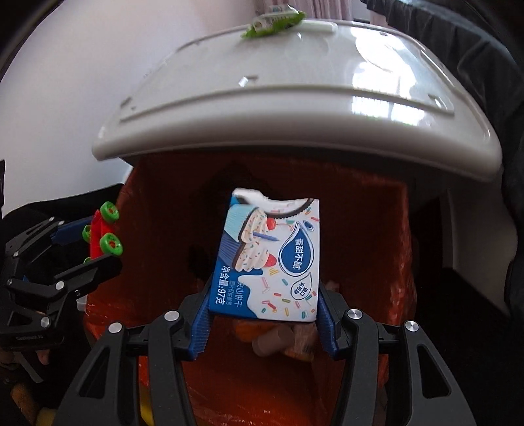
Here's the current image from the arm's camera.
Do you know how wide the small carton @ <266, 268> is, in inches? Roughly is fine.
Around 2 in.
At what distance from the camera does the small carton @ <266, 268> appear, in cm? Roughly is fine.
Around 10 cm.
